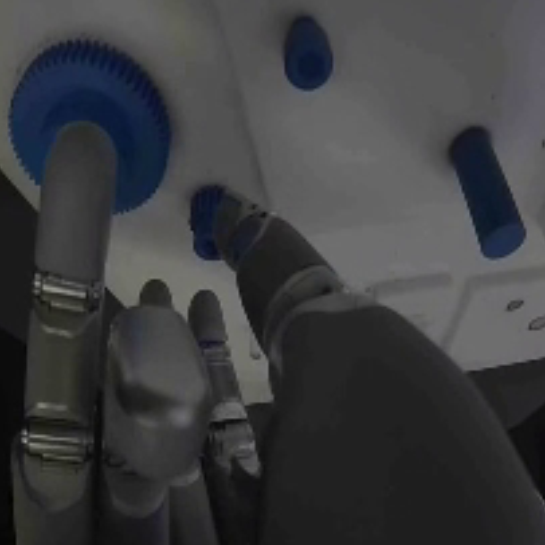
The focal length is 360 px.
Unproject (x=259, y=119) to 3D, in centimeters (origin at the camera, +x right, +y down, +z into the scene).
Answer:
(-0.5, -4.1, 12.0)

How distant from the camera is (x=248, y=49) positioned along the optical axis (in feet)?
0.334

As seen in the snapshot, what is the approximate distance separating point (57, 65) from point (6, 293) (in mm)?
165

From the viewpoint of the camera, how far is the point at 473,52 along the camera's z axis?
0.325ft

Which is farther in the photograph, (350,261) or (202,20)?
(350,261)

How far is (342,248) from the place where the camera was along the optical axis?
0.192 m

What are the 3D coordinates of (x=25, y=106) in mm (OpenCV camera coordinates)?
(-84, -49, 106)

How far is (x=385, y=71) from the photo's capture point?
107 millimetres

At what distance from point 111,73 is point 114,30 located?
0.012m

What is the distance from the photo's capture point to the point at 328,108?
118 millimetres

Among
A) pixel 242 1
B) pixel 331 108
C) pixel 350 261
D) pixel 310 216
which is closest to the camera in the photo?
pixel 242 1

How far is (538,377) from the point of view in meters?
0.377

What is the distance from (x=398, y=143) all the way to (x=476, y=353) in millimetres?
229

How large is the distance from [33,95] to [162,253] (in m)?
0.096

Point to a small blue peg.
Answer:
(307,46)

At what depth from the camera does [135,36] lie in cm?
10.8

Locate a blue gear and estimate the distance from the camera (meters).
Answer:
(92, 84), 0.107 meters

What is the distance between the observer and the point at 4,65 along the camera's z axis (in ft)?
0.343

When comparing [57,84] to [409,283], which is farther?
[409,283]
